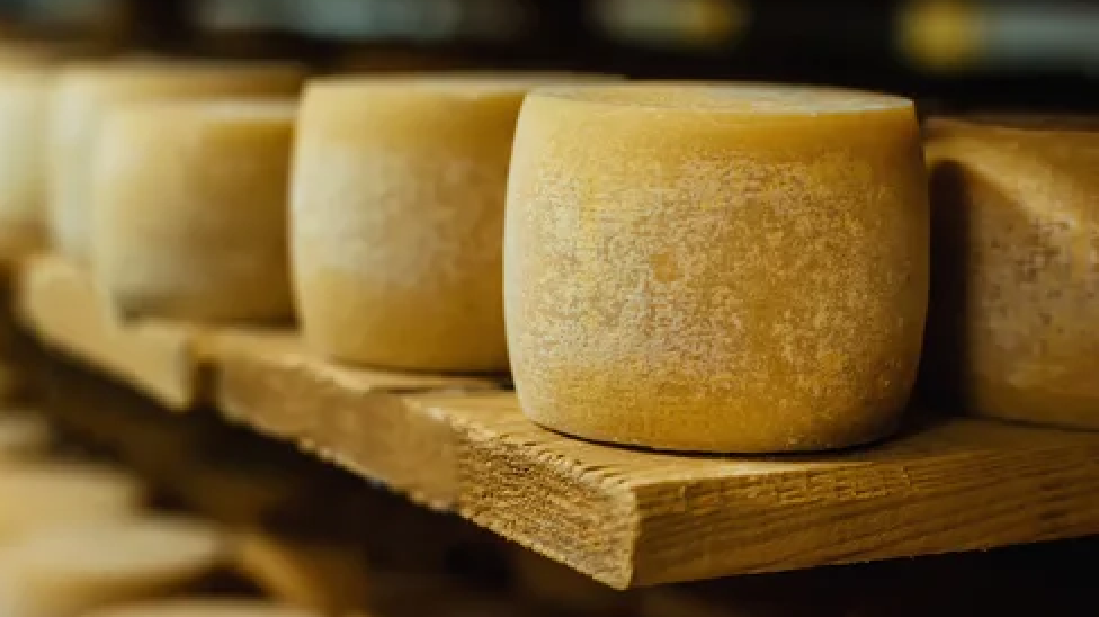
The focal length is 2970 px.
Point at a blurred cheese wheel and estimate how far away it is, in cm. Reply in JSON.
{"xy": [120, 91], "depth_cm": 200.8}
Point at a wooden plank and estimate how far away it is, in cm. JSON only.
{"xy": [345, 413], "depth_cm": 153.0}
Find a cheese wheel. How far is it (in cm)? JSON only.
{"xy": [717, 264], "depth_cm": 133.9}
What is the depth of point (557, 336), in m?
1.381
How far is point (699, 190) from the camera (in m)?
1.339
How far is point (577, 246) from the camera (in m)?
1.366
